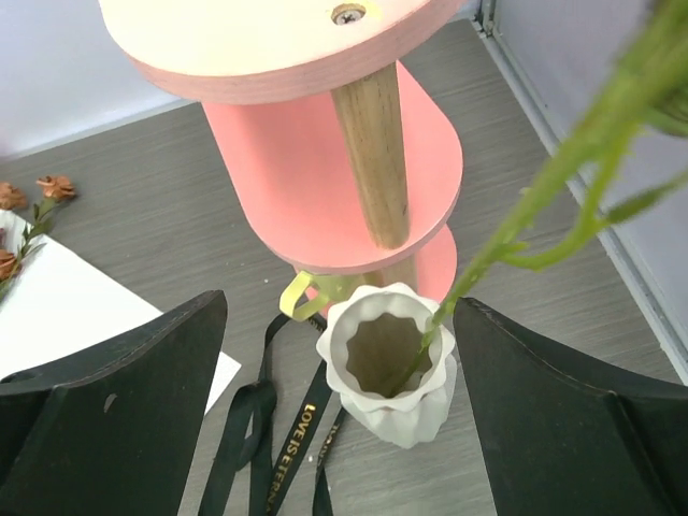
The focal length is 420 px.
The gripper lines up with the vase at pixel (369, 344) by moving to the right.
In the image, the sideways direction away from the black ribbon at pixel (254, 400) for the gripper is right.
the depth move for the vase at pixel (369, 344) to reach the black ribbon at pixel (254, 400), relative to the camera, is farther
